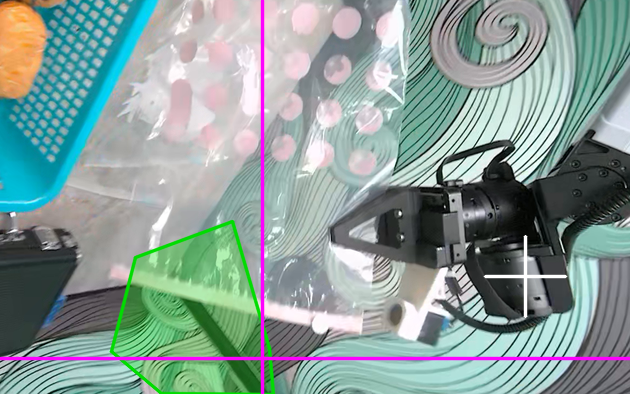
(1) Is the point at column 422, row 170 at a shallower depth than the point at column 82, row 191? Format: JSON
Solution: {"value": false}
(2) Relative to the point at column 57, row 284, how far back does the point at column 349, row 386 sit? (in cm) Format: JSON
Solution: {"value_cm": 33}
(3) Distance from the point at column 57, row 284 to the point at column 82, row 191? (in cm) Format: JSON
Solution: {"value_cm": 13}
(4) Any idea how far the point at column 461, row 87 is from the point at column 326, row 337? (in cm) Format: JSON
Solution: {"value_cm": 54}
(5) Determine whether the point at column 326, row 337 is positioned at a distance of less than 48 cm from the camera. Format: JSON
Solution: {"value": false}
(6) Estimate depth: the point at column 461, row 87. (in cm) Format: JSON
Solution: {"value_cm": 77}
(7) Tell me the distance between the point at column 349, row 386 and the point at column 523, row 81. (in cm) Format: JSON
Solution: {"value_cm": 62}
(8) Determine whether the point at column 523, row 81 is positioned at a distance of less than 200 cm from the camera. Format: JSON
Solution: {"value": true}
